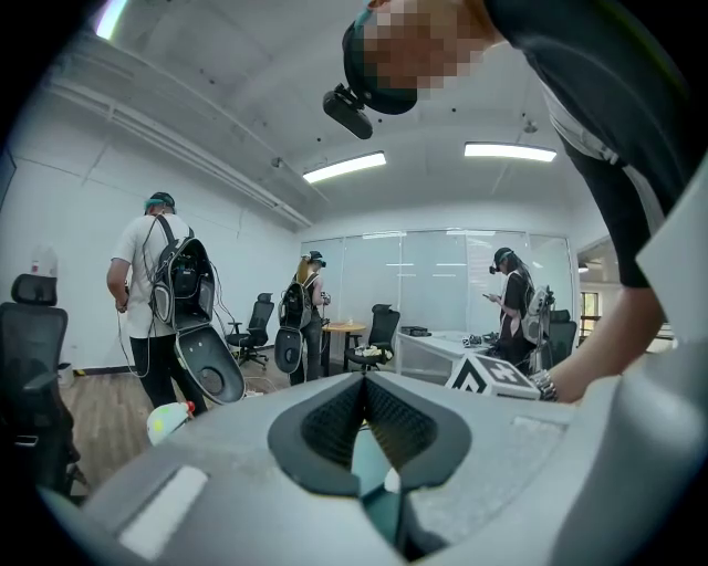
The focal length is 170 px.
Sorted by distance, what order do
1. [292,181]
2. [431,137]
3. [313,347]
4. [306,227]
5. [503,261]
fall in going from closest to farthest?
[503,261]
[313,347]
[431,137]
[292,181]
[306,227]

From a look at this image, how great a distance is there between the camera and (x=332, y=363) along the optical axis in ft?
8.652

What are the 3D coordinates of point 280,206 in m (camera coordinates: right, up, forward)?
(-1.331, 1.354, 2.540)

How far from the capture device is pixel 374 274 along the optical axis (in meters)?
2.794

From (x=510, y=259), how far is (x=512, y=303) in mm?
412

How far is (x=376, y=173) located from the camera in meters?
2.748

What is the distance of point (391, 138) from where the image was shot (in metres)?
1.985

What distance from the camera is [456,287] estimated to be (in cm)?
230.4

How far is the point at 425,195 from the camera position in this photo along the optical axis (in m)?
2.617

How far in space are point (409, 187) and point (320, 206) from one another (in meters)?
1.891

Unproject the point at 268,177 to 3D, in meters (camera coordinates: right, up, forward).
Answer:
(-1.672, 2.007, 2.558)

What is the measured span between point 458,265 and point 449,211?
3.076ft

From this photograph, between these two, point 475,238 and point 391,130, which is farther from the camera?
point 475,238

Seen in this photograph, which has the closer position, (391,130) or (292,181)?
(391,130)

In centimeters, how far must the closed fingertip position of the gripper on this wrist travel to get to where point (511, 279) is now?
144.3

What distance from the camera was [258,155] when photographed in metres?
2.155

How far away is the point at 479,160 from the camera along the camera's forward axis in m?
2.016

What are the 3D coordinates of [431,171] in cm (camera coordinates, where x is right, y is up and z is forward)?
(131.5, 204.2, 251.8)

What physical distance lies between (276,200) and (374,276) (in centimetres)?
207.2

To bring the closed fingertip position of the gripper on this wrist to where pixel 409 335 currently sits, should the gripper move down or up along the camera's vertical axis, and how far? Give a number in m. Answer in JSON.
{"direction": "down", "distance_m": 0.503}

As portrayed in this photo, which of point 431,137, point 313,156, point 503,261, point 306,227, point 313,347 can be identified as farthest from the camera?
point 306,227

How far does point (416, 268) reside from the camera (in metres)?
2.556

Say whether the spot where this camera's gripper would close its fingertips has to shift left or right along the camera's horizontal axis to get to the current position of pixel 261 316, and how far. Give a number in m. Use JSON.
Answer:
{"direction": "left", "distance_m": 1.482}

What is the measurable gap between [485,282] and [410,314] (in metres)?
1.237

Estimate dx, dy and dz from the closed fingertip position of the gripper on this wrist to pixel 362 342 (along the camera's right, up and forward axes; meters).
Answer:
(0.054, -0.901, 2.604)

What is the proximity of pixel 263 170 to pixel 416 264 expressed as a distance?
3181 millimetres

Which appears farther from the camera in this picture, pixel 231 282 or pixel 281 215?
pixel 281 215
